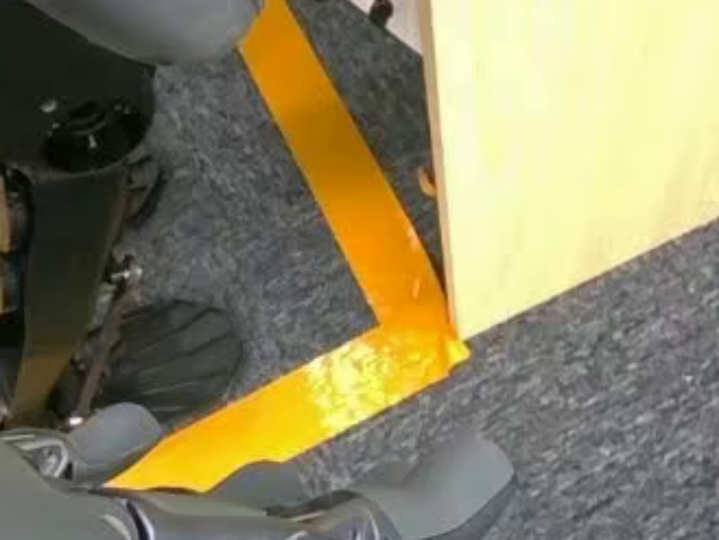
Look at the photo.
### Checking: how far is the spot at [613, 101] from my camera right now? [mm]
560 mm.

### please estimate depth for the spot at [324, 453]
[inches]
31.0 in.

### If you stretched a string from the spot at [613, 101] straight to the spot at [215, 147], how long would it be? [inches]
17.6 in.

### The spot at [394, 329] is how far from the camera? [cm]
82.2 cm.

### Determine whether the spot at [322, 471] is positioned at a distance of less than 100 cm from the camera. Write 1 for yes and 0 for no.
1

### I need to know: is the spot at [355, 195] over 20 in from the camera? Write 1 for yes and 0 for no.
1

